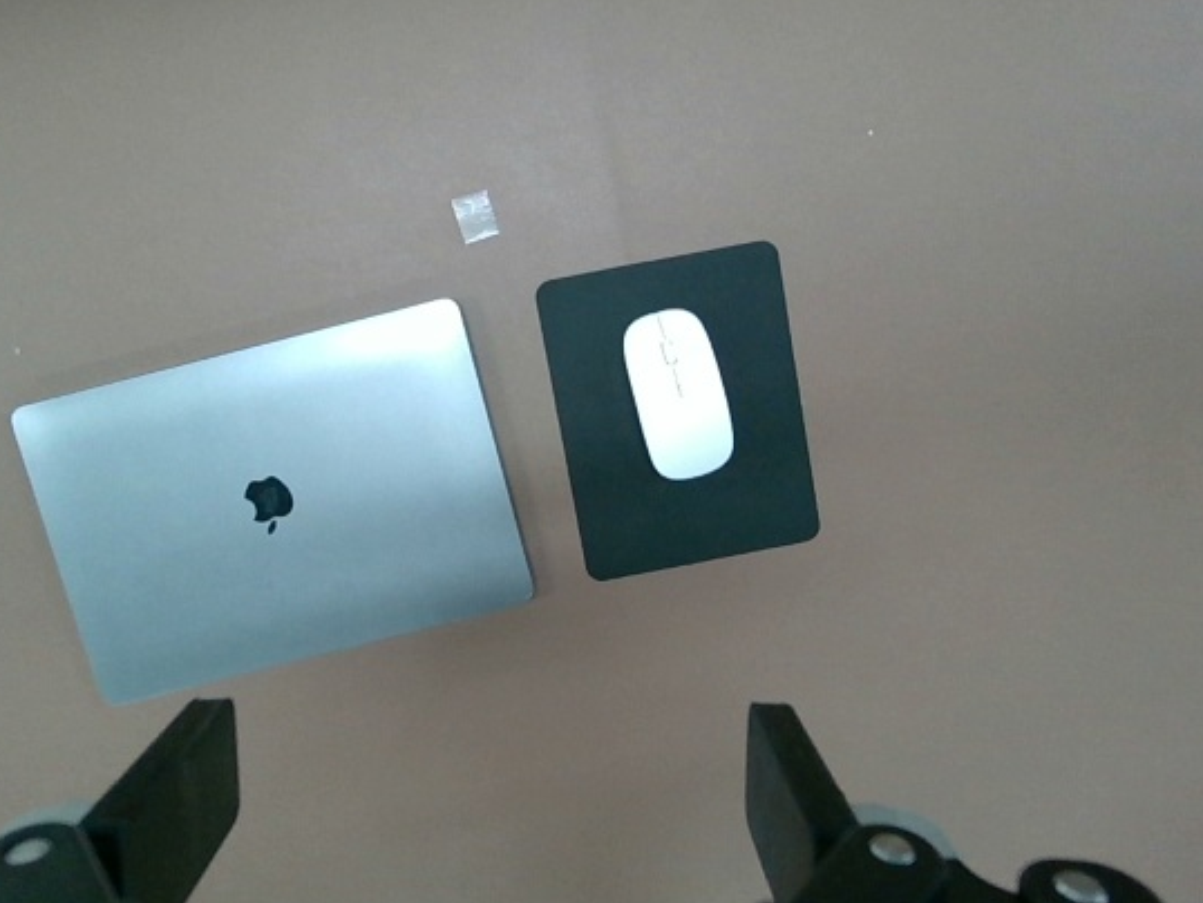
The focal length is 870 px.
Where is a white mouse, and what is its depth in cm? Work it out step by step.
Position in the image: (680, 394)
Opposite edges: (658, 311), (699, 476)
Apparent size = √((699 - 658)² + (476 - 311)²) = 170 px
True size ≈ 11.5 cm
Distance = focal length · true size / apparent size = 870 · 11.5 / 170 = 58.9 cm
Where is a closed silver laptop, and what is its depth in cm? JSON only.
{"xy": [273, 499], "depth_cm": 56.9}
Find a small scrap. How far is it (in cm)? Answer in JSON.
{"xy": [475, 215], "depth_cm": 56.3}
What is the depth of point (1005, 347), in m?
0.583
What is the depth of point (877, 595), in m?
0.602
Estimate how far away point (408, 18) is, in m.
0.547
